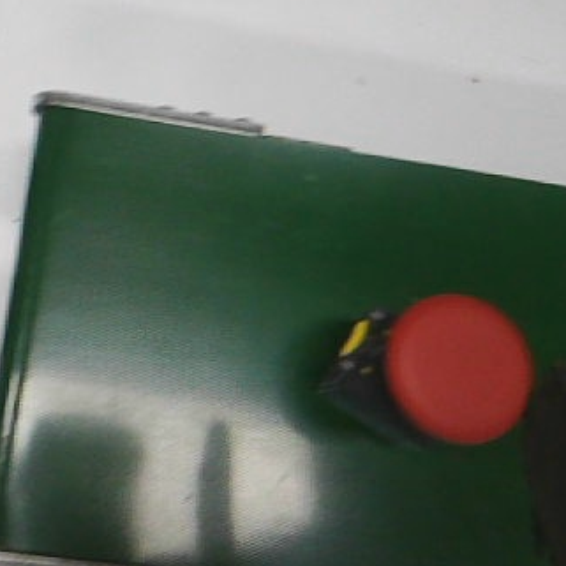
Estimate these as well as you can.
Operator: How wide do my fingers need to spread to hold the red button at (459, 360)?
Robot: Around 3.8 centimeters
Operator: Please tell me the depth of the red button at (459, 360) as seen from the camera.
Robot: Around 22.2 centimeters
